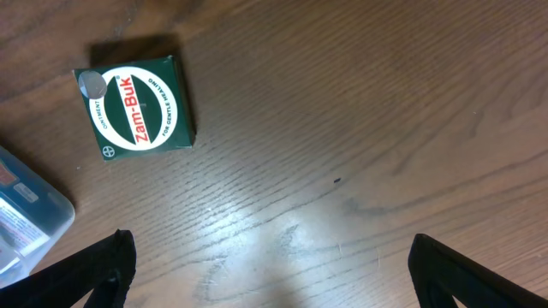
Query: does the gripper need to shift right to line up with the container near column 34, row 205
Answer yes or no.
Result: no
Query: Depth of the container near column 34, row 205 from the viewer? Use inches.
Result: The container near column 34, row 205 sits about 8.0 inches away.
